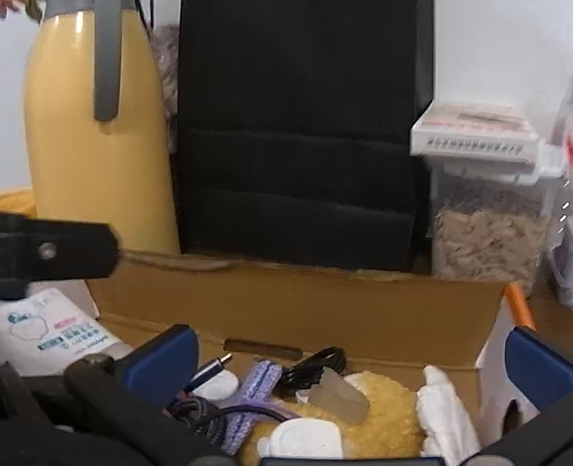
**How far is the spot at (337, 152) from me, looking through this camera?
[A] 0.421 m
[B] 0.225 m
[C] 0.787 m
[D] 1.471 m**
[A]

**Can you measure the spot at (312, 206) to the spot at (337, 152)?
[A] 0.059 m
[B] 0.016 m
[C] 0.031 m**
[A]

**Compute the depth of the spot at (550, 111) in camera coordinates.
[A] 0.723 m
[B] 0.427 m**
[B]

